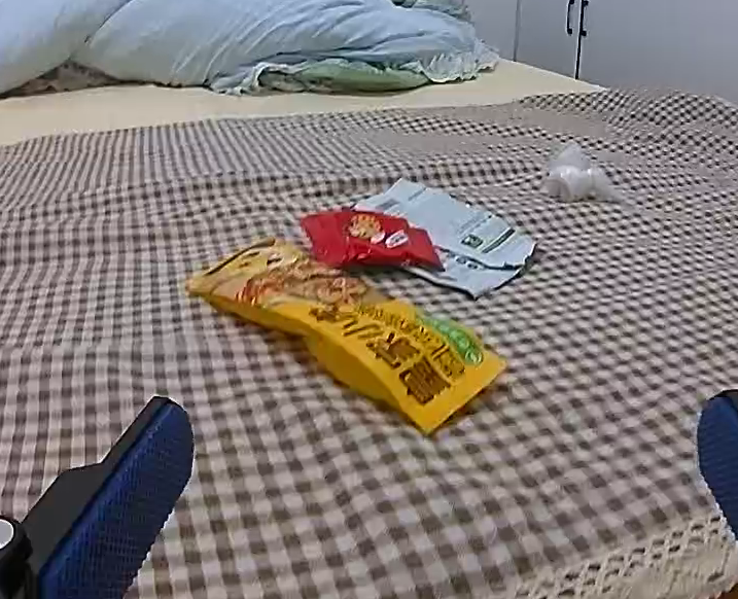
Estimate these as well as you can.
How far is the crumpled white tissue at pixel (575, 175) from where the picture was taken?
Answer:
about 59 cm
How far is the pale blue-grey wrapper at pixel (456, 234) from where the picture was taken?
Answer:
about 51 cm
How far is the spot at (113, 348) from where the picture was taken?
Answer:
about 33 cm
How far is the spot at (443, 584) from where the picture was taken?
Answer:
about 21 cm
